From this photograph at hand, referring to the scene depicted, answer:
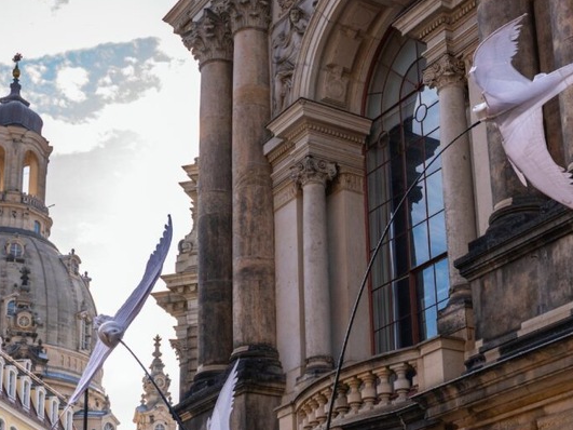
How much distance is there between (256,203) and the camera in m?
23.5

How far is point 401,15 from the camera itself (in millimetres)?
20933

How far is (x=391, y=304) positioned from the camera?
2200 centimetres

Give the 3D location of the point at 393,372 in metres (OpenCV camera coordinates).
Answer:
(1.38, 2.03, 18.40)

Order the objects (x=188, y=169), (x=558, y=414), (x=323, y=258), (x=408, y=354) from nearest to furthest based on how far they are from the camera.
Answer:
(x=558, y=414)
(x=408, y=354)
(x=323, y=258)
(x=188, y=169)

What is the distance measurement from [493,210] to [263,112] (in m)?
8.60

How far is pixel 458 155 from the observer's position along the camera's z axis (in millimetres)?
19631

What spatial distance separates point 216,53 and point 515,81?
1226 centimetres

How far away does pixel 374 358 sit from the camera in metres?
18.6

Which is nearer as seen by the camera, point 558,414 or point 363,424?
point 558,414

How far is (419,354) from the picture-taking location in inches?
711

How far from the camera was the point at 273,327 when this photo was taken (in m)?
22.7

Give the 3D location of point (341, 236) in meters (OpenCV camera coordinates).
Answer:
(0.88, 0.34, 22.76)

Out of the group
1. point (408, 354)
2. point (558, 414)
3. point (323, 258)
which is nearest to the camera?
point (558, 414)

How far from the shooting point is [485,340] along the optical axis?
1516 centimetres

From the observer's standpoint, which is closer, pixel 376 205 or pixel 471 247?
pixel 471 247

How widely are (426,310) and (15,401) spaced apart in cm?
6008

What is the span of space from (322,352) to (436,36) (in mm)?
5046

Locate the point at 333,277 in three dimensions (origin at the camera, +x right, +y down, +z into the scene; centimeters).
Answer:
(75, 98, 2260)

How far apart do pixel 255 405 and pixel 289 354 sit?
106cm

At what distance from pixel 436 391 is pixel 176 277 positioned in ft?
73.5

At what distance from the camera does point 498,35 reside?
14.2 meters

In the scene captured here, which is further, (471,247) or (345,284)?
(345,284)
